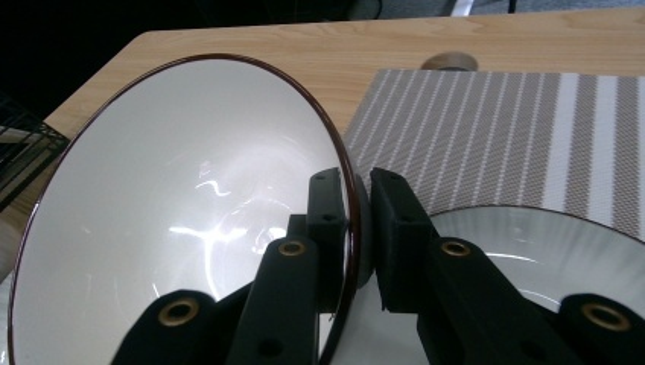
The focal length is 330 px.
**Question:** how far past the white bowl located at [183, 206] is the striped placemat located at [487, 130], depth-wise
Measure in inches. Use a full sentence.
**Answer:** Along the optical axis, the striped placemat located at [487, 130] lies beyond the white bowl located at [183, 206] by 3.3 inches.

**Question:** how far past the spot at pixel [215, 227] is the spot at pixel [505, 31], depth-wise
Measure in inches. Use a full sentence.
**Answer:** Along the optical axis, the spot at pixel [505, 31] lies beyond the spot at pixel [215, 227] by 5.6 inches.

**Question:** how far past the spot at pixel [557, 291] is the spot at pixel [499, 41], depth-wise
Measure in inches. Use a full sentence.
**Answer:** Along the optical axis, the spot at pixel [499, 41] lies beyond the spot at pixel [557, 291] by 5.2 inches.

